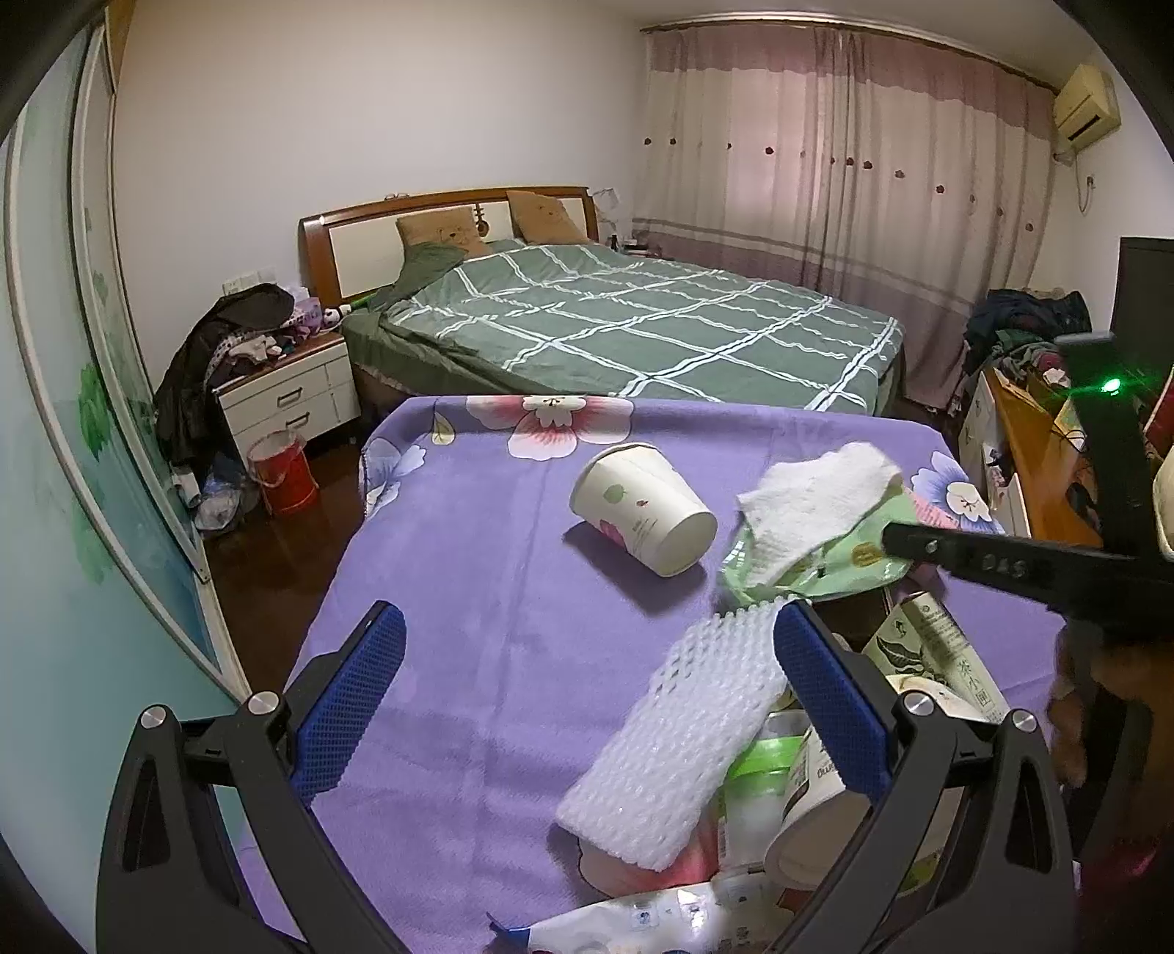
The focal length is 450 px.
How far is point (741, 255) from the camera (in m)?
2.763
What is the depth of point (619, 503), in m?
0.301
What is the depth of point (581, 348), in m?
1.147
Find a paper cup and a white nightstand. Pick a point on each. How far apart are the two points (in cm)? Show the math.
Paper cup: at (629, 492), depth ≈ 29.9 cm
White nightstand: at (307, 395), depth ≈ 154.9 cm
Gap across the image ≈ 119.1 cm
Depth gap = 154.9 - 29.9 = 125.0 cm
Total distance = sqrt(gap across the image^2 + depth gap^2) = sqrt(119.1^2 + 125.0^2) = 172.7 cm
